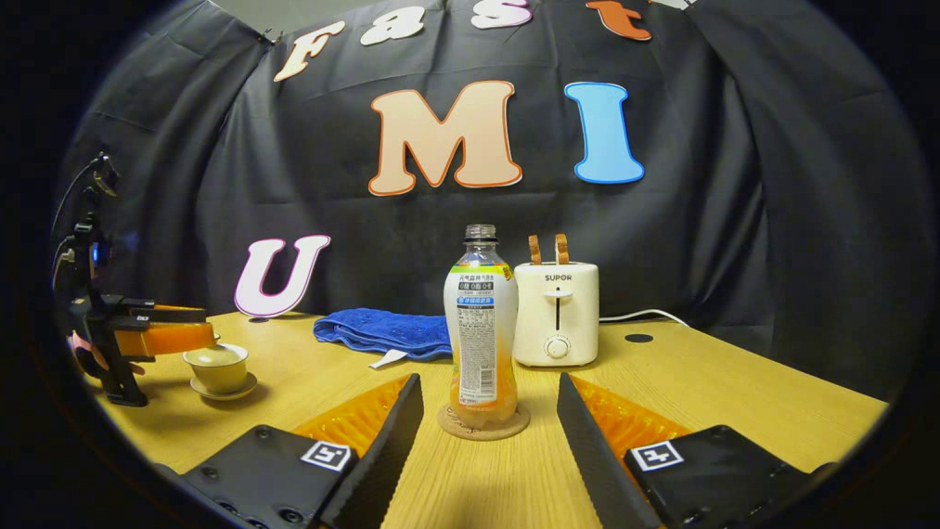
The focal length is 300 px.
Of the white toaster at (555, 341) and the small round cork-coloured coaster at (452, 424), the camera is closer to the small round cork-coloured coaster.
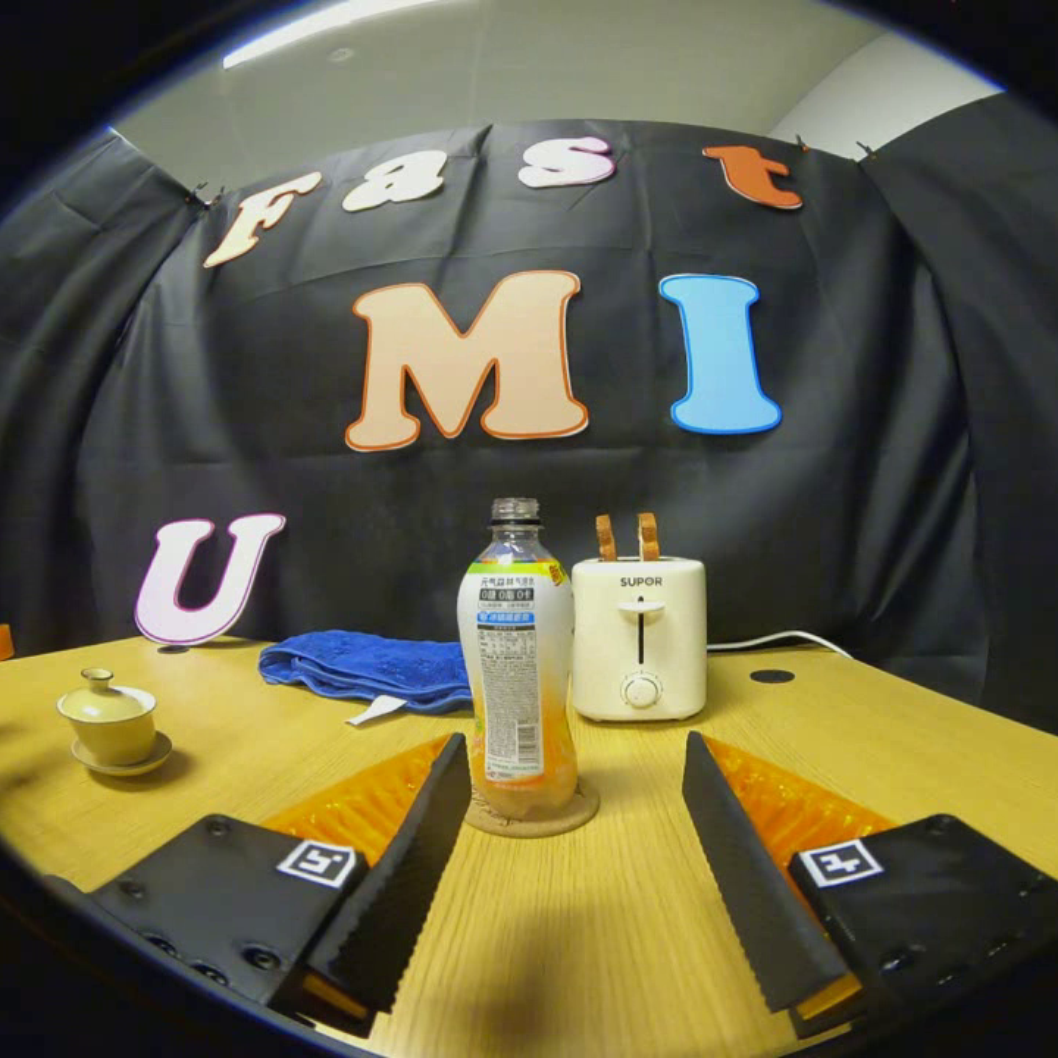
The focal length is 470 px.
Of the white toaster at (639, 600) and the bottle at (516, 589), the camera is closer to the bottle.
